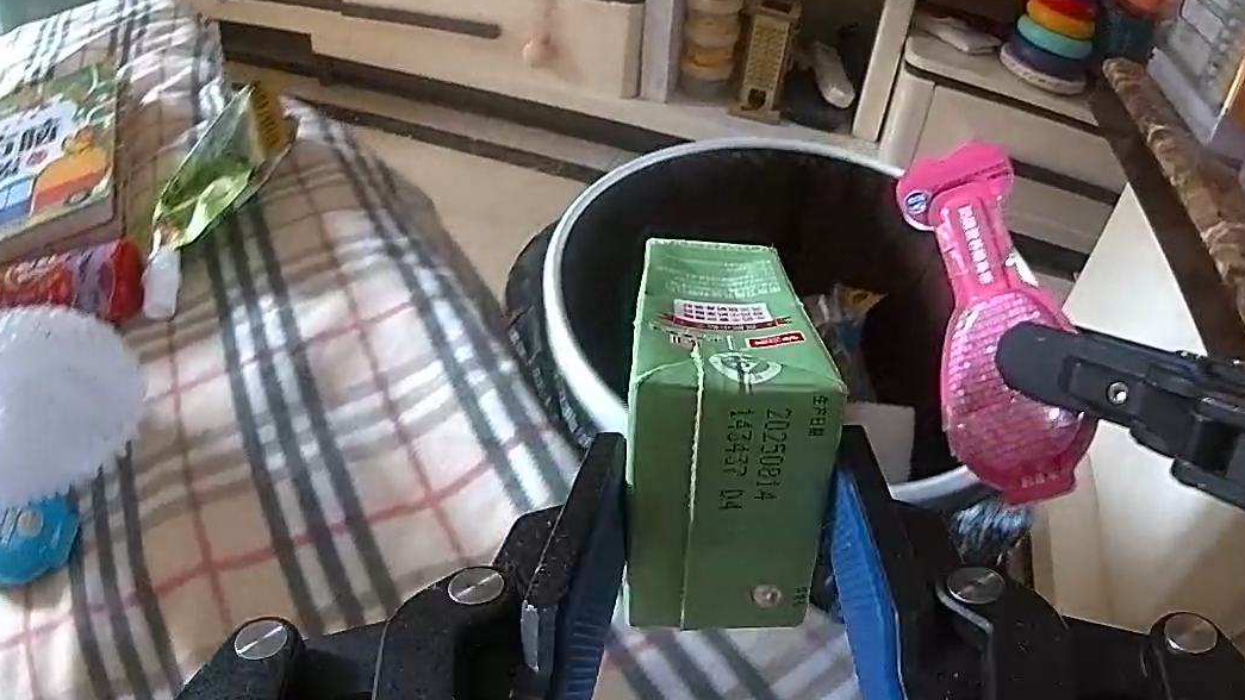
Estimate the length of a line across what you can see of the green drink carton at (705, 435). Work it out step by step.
Actual span ≈ 3.0 cm
Edges: (625, 431), (838, 442)
Span in the image = √((838 - 625)² + (442 - 431)²) = 213 px
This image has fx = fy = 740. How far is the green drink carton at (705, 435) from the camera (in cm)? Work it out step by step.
Depth = focal length × actual span / span in the image = 740 × 3.0 / 213 = 10.4 cm
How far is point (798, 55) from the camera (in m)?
1.29
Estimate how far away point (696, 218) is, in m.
0.35
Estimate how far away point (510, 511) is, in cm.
20.6
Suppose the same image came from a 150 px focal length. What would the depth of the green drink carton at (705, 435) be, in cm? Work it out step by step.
Depth = focal length × actual span / span in the image = 150 × 3.0 / 213 = 2.1 cm
